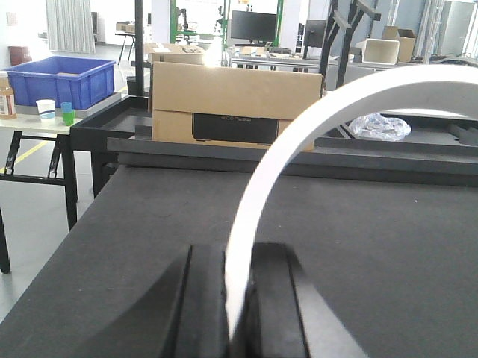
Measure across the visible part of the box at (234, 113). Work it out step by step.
Real size: about 21.6 cm
Edge pixels: (232, 145), (238, 69)
Apparent size = sqrt((238 - 232)^2 + (145 - 69)^2) = 76 px
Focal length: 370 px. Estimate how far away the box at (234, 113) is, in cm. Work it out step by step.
Depth = focal length * real size / apparent size = 370 * 21.6 / 76 = 105.2 cm
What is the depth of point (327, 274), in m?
0.668
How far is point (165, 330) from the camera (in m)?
0.069
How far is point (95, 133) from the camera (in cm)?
143.7
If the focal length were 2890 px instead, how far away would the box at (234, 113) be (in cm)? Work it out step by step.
Depth = focal length * real size / apparent size = 2890 * 21.6 / 76 = 821.4 cm
